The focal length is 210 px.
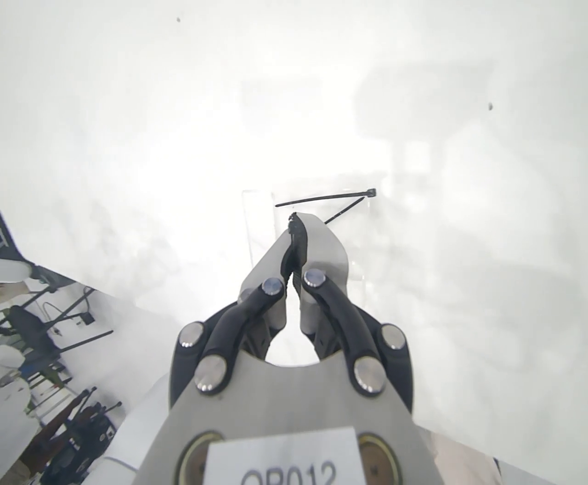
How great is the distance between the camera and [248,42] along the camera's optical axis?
0.506 ft

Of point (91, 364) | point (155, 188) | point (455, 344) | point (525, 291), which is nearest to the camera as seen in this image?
point (525, 291)

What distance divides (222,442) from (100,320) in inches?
119.57

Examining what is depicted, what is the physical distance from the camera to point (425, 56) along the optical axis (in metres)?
0.121

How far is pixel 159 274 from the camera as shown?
0.301m

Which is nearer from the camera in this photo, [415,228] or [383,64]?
[383,64]

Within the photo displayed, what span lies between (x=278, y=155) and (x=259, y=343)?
14.4cm

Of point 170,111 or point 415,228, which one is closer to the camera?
point 415,228

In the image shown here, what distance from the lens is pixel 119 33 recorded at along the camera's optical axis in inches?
7.38

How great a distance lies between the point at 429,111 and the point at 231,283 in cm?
25.2

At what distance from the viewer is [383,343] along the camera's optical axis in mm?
69

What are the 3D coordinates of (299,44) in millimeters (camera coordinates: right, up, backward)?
(-7, 128, -143)

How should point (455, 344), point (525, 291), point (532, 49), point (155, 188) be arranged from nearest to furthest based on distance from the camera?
point (532, 49), point (525, 291), point (455, 344), point (155, 188)

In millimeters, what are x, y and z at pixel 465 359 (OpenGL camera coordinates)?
(133, -112, -173)

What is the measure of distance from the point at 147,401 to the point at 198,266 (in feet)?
1.202

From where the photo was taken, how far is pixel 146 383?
7.523 feet

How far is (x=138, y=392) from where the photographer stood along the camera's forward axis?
2.481 meters

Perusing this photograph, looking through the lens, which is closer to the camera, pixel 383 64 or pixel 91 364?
pixel 383 64

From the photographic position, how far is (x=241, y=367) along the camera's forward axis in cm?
6.0

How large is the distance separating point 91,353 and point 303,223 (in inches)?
155.36

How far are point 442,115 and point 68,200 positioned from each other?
18.53 inches

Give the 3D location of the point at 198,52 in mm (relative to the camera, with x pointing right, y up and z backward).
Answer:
(-92, 146, -170)

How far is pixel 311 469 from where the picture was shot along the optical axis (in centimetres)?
4.2
